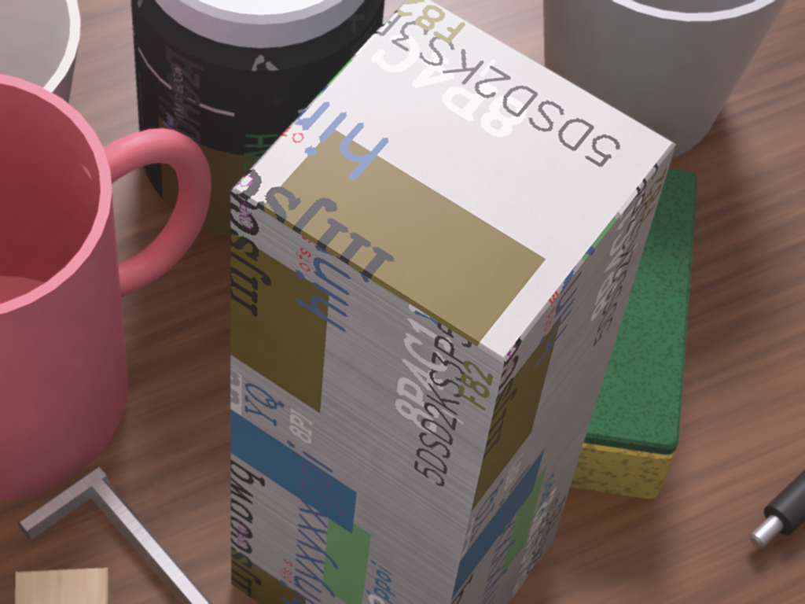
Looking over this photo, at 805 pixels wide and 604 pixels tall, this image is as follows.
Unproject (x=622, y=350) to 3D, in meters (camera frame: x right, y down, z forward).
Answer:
(0.068, 0.015, 0.658)

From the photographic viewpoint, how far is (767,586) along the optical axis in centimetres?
66.2

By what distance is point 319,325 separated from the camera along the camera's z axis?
0.487 meters

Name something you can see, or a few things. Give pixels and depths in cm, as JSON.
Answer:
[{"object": "plug", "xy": [782, 513], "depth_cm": 66.2}, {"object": "box", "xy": [426, 318], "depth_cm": 45.4}]

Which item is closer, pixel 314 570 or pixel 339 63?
pixel 314 570

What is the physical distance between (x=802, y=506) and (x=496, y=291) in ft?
0.794

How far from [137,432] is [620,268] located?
0.726 feet

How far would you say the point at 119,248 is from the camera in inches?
27.88

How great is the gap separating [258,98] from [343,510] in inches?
5.70

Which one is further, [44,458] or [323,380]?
[44,458]

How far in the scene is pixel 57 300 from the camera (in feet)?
1.893

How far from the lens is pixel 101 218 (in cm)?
58.4

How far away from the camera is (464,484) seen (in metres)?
0.501

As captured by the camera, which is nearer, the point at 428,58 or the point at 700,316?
the point at 428,58

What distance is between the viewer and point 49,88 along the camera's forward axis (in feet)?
2.115

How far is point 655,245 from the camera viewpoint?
678mm

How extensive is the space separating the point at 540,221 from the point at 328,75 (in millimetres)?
190

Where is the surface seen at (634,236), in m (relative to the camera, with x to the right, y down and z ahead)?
(0.054, -0.015, 0.497)
